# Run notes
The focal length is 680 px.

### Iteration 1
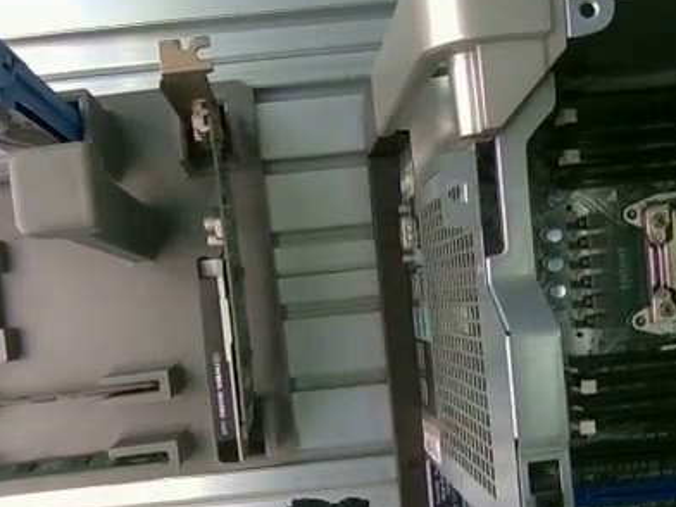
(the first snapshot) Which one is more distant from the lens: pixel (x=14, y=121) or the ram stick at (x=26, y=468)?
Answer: the ram stick at (x=26, y=468)
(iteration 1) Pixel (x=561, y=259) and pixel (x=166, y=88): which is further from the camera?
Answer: pixel (x=561, y=259)

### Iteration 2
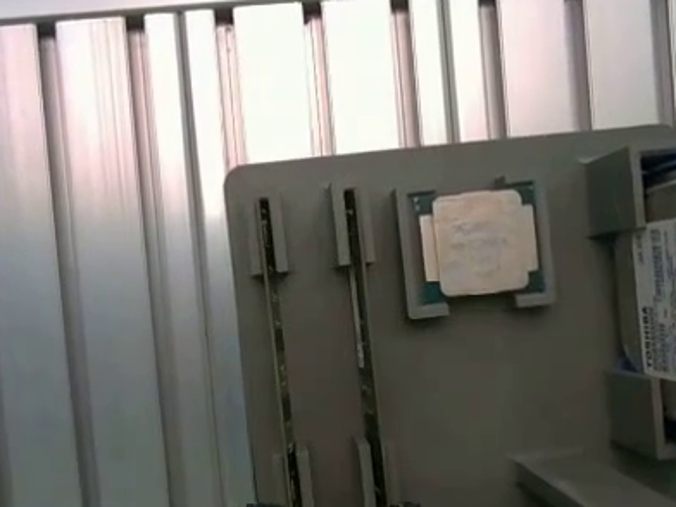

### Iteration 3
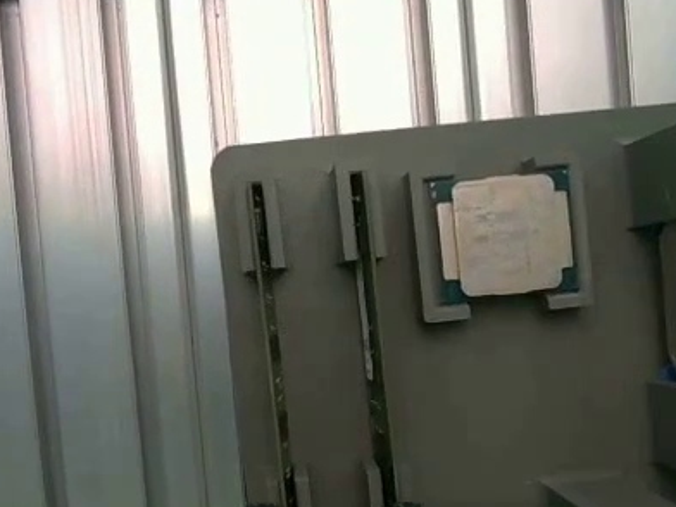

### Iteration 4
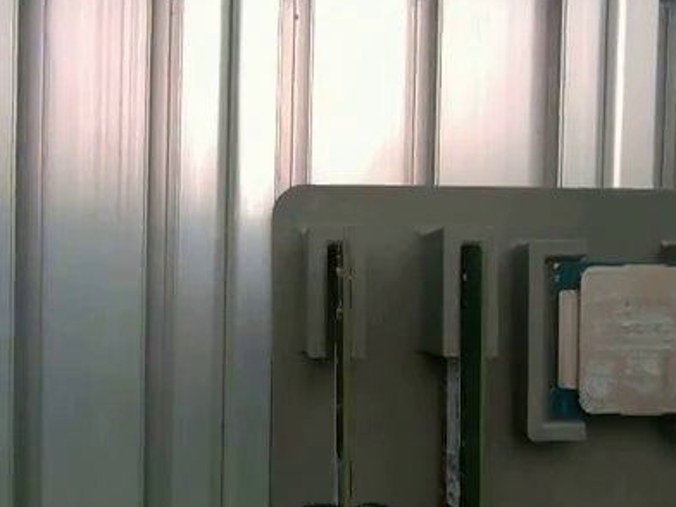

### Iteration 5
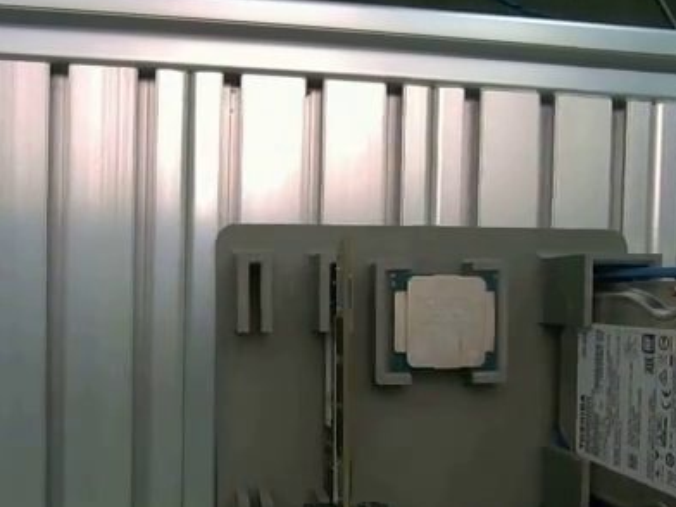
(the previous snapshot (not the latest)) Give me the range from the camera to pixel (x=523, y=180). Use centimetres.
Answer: 22.0cm
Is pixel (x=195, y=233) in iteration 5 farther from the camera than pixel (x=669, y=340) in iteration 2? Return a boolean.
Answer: true
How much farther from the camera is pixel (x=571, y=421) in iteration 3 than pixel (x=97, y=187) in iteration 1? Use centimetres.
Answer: 3.6cm
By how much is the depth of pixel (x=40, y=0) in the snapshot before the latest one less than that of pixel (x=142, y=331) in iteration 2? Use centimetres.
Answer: 8.9cm
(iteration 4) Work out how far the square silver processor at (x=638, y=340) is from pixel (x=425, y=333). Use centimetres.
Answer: 6.1cm
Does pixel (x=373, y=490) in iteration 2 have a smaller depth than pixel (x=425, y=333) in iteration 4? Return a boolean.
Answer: false
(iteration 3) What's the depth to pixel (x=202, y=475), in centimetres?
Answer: 26.0cm
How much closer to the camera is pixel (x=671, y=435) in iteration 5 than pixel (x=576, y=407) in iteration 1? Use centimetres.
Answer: 9.8cm
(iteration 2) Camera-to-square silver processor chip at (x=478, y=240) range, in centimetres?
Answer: 29.4cm
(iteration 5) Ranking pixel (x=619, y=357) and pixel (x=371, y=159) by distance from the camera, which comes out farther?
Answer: pixel (x=371, y=159)
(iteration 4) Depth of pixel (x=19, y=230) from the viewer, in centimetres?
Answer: 20.4cm
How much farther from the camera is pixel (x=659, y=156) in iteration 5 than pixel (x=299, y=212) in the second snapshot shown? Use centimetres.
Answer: 6.8cm
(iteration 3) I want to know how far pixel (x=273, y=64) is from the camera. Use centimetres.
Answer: 27.4cm
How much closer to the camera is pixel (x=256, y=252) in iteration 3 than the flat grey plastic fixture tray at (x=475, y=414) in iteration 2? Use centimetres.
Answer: 6.8cm
